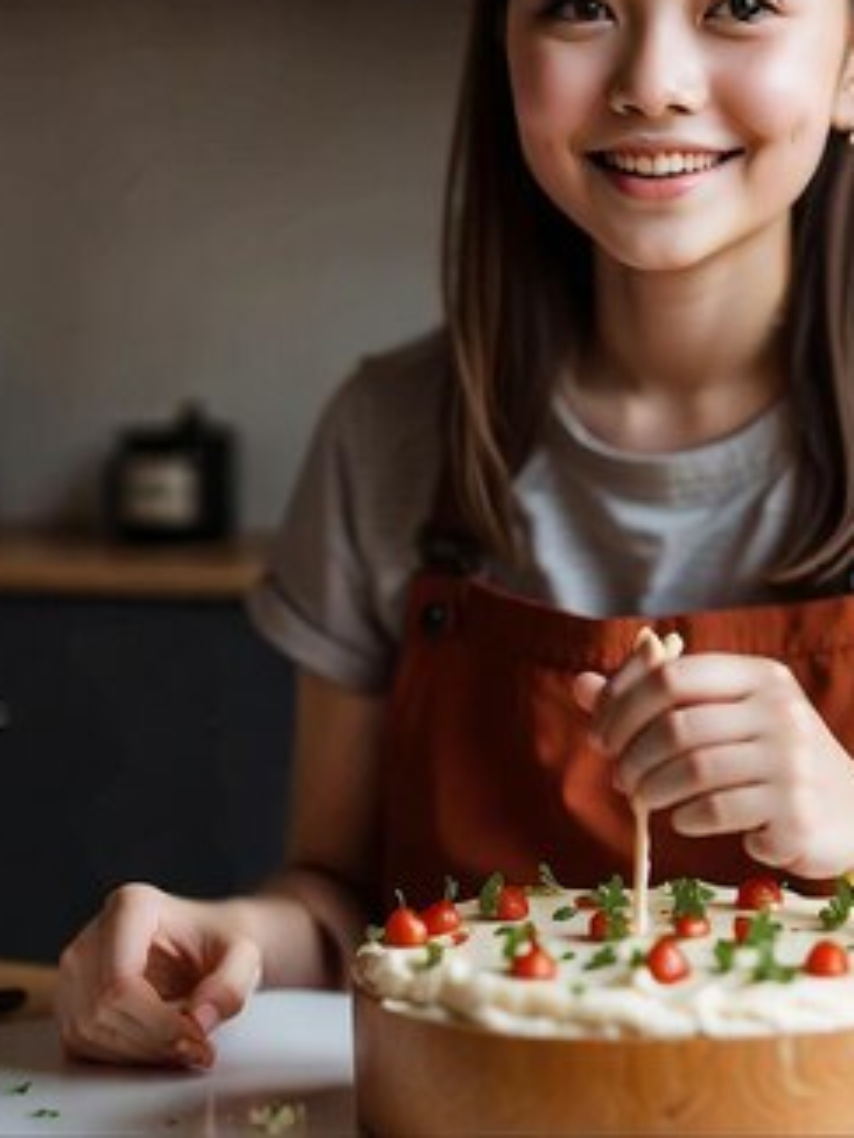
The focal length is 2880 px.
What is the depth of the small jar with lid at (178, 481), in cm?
304.7
